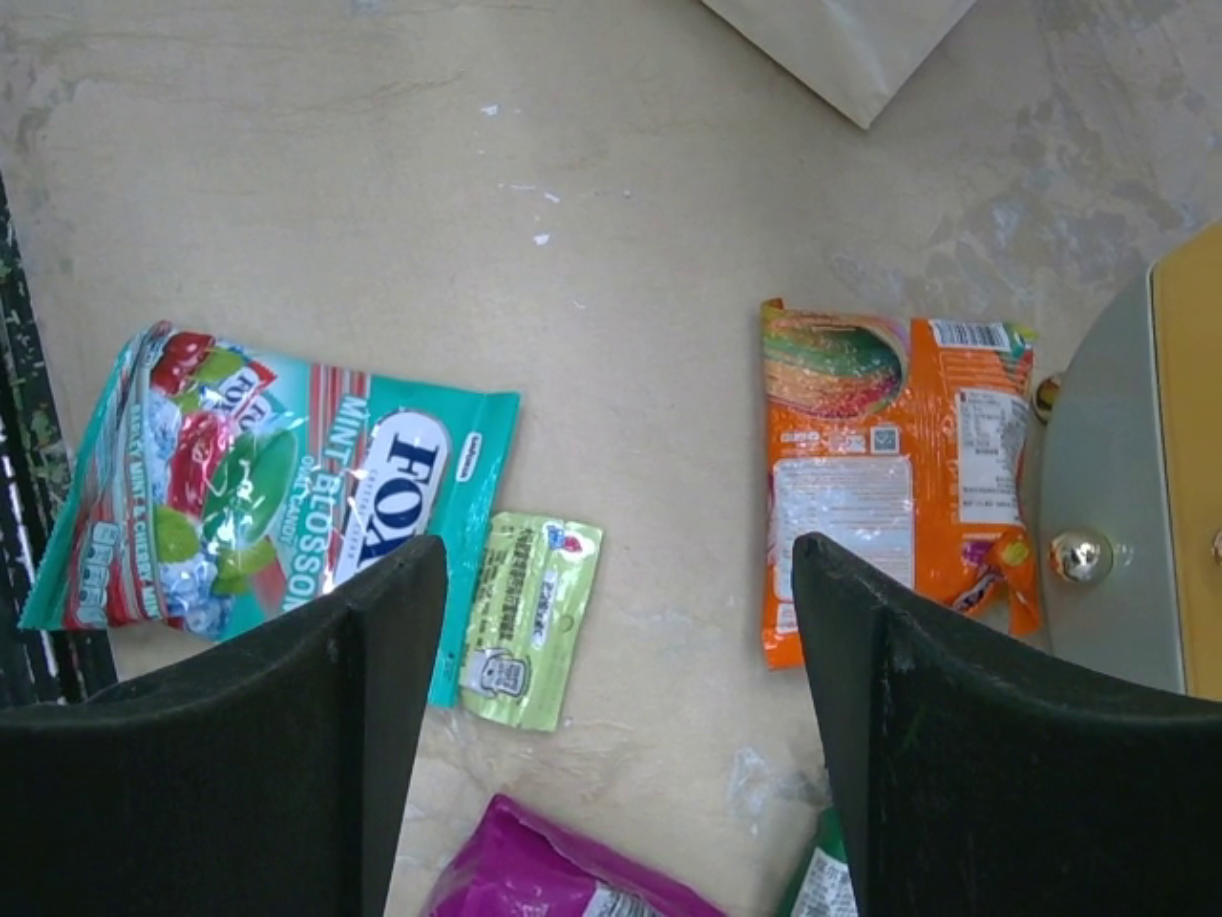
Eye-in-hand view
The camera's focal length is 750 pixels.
Operator: How wide is the small light-green packet where the fingers would close on it? In centimetres, please.
Robot: 4.7
Operator: What size is the small light-green packet along its longest edge? In centimetres, please.
Robot: 8.8
